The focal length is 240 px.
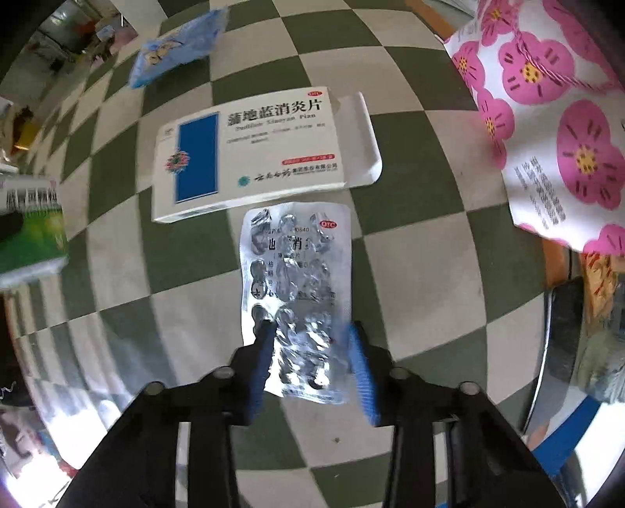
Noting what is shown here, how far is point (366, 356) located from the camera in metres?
0.085

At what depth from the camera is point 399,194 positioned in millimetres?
147

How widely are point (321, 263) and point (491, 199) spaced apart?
5.72 inches

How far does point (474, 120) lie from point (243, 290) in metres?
0.230

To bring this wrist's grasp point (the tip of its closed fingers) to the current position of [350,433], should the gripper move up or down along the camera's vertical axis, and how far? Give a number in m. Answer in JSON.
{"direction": "down", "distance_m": 0.088}

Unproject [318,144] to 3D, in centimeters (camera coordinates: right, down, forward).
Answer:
(0.5, -7.4, 13.3)

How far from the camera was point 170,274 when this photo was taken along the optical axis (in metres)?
0.152

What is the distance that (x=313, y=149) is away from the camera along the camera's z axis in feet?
0.435

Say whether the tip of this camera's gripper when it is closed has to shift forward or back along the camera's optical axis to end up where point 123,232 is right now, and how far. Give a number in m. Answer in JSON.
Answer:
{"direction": "forward", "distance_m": 0.026}

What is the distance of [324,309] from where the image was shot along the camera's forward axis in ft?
0.409

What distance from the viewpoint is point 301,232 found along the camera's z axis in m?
0.133

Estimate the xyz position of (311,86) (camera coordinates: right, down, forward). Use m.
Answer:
(0.001, -0.141, 0.150)

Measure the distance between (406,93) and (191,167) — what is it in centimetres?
17.3

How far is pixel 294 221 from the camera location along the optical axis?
134mm

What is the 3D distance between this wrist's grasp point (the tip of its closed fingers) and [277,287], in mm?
31

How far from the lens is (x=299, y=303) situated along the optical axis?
12.6cm

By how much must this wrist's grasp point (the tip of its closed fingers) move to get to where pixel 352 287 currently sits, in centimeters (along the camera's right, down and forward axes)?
(2.5, -2.4, 1.8)

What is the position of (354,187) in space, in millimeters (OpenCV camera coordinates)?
(29, -51, 148)

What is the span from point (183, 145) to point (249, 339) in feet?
0.457

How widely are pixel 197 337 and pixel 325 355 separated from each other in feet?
0.299

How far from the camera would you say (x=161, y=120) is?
155 millimetres

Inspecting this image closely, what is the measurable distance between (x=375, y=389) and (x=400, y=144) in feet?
0.507
